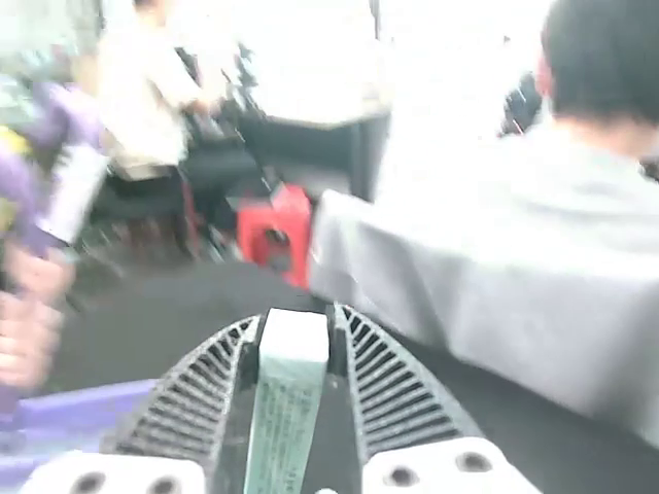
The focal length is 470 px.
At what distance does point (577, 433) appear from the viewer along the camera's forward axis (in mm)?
442

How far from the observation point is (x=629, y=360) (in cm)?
47.2

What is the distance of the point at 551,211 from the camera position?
521 millimetres

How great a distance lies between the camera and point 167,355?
21.92 inches

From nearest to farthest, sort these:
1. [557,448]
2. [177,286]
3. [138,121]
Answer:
[557,448] < [177,286] < [138,121]

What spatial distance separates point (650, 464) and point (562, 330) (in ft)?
0.455

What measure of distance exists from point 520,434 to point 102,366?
1.488 feet

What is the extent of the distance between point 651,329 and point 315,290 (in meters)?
0.398

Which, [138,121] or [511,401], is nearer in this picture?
[511,401]

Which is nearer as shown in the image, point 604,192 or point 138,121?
point 604,192

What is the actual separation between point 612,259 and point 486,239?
0.124 m

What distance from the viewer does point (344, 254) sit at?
2.051 feet

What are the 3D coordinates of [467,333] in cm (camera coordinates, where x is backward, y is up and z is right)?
(-54.0, -10.7, 16.6)

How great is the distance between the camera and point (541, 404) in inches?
18.75

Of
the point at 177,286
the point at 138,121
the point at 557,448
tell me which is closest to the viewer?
the point at 557,448

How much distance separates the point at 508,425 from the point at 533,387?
0.231 feet

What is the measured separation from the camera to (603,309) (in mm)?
473

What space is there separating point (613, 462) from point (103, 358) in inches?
21.23

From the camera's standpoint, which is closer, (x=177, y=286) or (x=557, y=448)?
(x=557, y=448)

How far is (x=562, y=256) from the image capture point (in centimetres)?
49.3

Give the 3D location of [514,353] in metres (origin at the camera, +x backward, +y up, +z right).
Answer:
(-0.514, -0.123, 0.209)

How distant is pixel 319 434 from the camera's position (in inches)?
17.64

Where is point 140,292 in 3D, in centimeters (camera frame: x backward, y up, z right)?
(-68.2, -7.5, -26.7)
